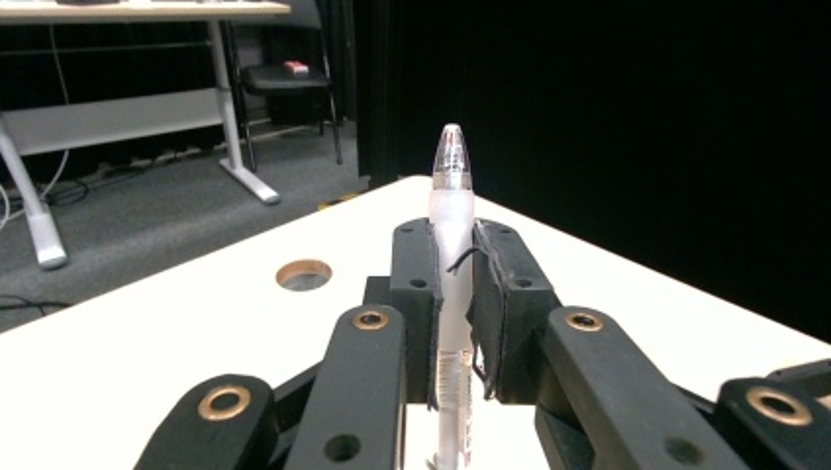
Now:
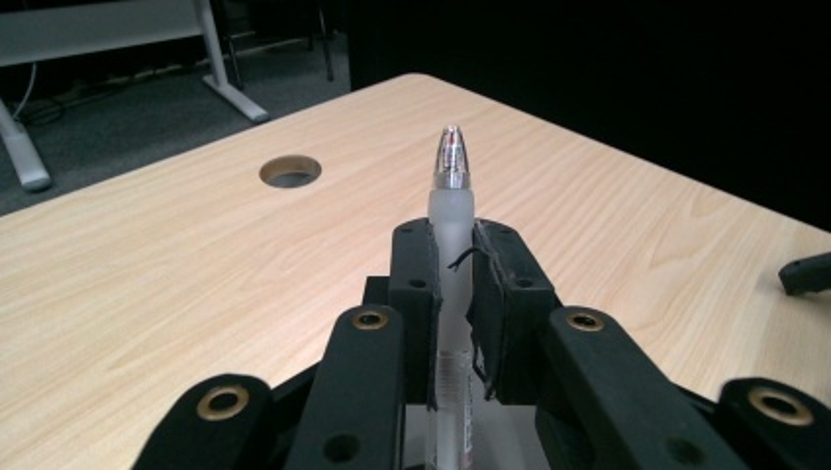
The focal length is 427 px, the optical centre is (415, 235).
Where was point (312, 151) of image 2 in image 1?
[323, 254]
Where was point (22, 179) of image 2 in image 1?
[40, 257]
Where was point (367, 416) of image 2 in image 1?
on the gripper
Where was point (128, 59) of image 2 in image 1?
[152, 144]
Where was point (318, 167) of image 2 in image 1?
[329, 270]
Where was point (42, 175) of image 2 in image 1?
[59, 254]
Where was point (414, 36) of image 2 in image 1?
[419, 128]
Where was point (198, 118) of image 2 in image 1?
[213, 199]
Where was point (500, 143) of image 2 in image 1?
hidden
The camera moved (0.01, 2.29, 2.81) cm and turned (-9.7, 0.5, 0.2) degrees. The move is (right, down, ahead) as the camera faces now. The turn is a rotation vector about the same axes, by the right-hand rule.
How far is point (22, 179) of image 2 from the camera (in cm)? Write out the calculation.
In image 1: (40, 257)
Lens distortion: small
Without the rotation = (40, 257) rotated by (9.7, -0.5, -0.2) degrees = (31, 186)
Parallax in x = 31 - 22 = 9 px, too small to triangulate
Depth by eye ≈ 130.4 cm
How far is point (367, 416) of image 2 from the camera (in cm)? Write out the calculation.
In image 1: it moves with the camera, so can't triangulate
Depth by eye ≈ 5.2 cm
